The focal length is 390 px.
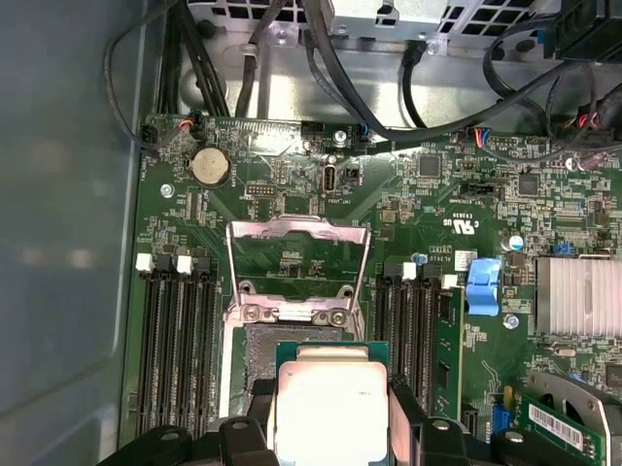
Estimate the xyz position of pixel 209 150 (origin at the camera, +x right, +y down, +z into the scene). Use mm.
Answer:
(-54, -47, 210)

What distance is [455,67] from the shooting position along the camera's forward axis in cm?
23.9

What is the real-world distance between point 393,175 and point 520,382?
0.135 metres

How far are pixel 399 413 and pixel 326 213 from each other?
0.377 ft

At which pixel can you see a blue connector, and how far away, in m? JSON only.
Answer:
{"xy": [483, 285], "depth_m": 0.211}

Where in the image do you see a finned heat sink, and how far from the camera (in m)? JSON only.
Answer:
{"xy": [578, 296], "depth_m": 0.203}

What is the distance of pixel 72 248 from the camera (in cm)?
15.8

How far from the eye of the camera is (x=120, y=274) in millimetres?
202

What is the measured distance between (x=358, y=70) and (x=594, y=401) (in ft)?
0.674

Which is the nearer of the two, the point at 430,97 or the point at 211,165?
the point at 211,165

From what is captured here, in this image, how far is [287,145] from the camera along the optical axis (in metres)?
0.217

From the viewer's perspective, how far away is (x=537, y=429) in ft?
0.577

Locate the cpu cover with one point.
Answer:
(298, 226)

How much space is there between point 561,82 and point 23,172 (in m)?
0.276

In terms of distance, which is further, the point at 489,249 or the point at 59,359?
the point at 489,249

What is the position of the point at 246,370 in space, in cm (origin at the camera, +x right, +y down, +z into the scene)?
(-3.3, 7.1, 20.5)

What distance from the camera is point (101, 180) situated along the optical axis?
0.179 m

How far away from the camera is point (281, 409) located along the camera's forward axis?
0.480 feet

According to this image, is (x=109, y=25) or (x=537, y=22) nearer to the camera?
(x=109, y=25)

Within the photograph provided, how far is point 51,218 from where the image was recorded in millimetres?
144
